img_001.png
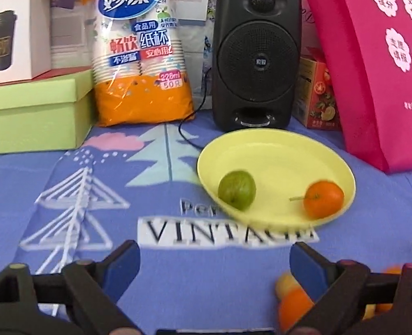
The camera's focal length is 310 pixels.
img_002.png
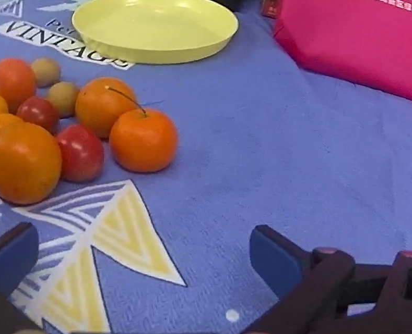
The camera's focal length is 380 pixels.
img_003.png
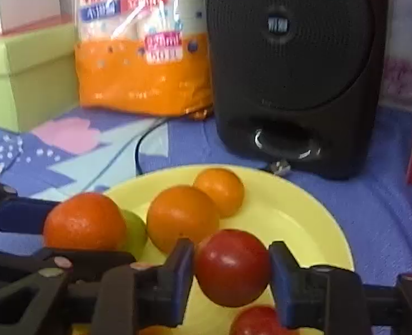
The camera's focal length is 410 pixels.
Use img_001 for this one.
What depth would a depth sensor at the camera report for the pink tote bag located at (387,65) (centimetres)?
approx. 39.3 cm
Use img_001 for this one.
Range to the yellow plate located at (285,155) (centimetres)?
approx. 42.5 cm
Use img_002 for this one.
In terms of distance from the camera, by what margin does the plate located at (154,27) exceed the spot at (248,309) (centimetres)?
approx. 26.9 cm
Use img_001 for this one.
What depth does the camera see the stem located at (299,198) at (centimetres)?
approx. 34.1 cm
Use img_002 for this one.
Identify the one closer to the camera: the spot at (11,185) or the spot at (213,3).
the spot at (11,185)
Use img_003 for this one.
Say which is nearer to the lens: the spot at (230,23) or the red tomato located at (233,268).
the red tomato located at (233,268)
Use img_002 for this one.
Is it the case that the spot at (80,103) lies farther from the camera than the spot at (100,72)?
no
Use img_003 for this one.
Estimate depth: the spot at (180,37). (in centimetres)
approx. 36.7 cm
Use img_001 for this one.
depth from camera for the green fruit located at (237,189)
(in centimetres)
approx. 31.6 cm
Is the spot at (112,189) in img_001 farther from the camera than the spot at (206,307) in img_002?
yes
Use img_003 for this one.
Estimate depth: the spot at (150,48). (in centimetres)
approx. 37.4 cm
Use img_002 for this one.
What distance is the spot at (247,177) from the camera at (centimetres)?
approx. 26.2 cm
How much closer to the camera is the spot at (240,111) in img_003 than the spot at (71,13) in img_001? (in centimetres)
14.6 cm
